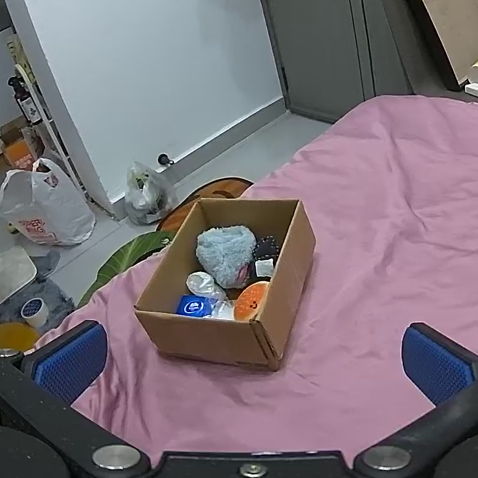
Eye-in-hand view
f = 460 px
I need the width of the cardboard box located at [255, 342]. About 17.9 cm.
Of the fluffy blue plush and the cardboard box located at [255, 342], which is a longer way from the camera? The fluffy blue plush.
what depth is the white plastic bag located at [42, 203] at About 144.1 cm.
